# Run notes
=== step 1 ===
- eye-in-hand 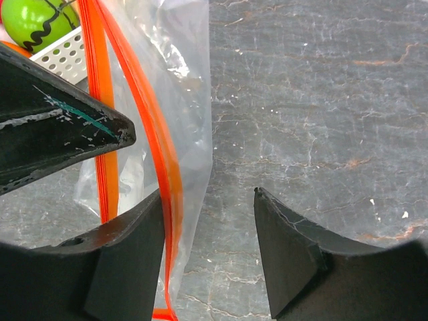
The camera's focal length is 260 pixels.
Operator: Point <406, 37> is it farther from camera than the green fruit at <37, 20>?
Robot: Yes
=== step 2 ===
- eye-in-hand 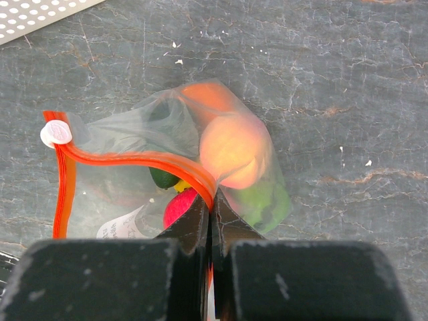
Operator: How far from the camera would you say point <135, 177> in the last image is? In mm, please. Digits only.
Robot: 375
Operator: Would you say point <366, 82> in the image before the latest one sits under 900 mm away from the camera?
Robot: Yes
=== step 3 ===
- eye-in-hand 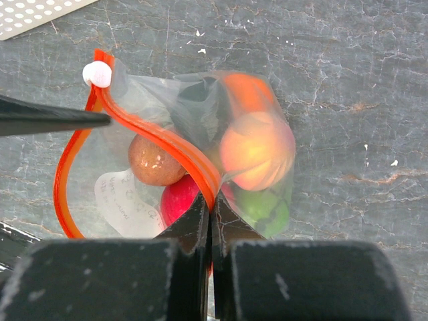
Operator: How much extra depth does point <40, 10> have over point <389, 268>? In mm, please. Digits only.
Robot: 319
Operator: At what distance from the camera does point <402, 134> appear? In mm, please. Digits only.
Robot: 364
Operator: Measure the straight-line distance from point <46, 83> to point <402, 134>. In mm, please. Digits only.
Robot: 512
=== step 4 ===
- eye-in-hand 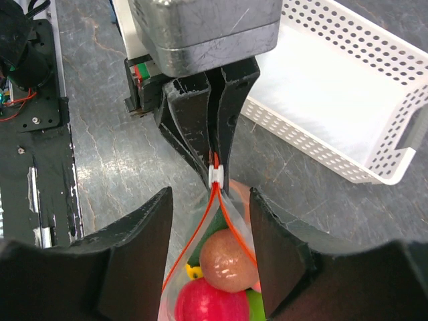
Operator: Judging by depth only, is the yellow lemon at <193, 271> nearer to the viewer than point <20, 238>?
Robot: Yes
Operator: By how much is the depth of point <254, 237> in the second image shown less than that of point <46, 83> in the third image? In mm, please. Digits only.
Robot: 292
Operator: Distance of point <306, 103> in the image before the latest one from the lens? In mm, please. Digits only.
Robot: 365
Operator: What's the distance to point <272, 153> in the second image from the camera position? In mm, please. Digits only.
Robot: 380
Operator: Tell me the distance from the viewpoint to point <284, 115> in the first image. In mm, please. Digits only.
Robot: 376
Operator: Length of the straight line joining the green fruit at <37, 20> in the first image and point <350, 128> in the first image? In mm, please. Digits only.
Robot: 432
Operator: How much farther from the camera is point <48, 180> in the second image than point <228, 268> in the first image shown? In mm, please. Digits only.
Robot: 53
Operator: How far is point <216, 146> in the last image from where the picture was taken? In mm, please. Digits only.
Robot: 178
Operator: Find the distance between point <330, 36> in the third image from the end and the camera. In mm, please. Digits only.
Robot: 376
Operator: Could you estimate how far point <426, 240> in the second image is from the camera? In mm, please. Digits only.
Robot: 392
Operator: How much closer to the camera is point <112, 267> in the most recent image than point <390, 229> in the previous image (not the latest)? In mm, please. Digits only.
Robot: 313
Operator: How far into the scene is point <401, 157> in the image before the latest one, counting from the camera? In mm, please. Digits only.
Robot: 366
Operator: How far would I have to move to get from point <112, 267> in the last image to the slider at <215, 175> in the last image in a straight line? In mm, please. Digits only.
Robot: 124
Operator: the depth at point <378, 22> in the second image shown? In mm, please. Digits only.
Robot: 377
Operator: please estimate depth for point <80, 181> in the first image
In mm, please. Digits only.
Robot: 334
